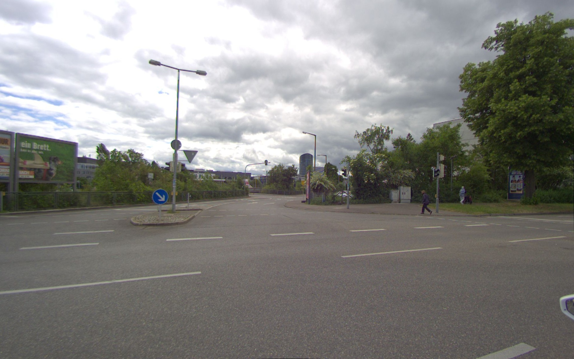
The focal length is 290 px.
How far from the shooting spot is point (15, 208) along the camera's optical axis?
1695cm

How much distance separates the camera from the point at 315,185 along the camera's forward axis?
33.2 m

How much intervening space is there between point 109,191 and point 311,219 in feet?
59.6

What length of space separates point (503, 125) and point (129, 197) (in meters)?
32.3

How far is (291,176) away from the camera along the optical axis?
78263 millimetres

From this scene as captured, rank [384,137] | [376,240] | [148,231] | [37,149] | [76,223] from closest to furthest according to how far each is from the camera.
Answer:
[376,240]
[148,231]
[76,223]
[37,149]
[384,137]

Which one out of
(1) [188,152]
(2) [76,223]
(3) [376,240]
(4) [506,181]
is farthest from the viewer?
(4) [506,181]

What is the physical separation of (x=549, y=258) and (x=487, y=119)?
20.3 metres

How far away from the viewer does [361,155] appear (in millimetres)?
24755

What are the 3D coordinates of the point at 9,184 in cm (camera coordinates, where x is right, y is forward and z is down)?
(-1626, 1709, 15)

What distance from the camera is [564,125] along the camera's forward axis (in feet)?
67.0

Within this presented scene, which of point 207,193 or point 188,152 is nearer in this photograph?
point 188,152

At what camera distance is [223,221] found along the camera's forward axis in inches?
486

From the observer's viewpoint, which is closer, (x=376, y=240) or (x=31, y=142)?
(x=376, y=240)

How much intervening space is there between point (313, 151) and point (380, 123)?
1766 cm

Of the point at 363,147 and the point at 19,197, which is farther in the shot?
the point at 363,147

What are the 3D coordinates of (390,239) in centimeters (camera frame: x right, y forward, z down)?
(291, 845, 160)

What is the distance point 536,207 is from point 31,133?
3491 cm

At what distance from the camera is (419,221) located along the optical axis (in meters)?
13.5

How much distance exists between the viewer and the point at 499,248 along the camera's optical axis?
23.5 feet

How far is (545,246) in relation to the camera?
756 cm

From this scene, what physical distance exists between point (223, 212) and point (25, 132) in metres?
13.2

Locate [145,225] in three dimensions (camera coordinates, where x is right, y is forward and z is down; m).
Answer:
(-5.20, 10.62, 1.52)
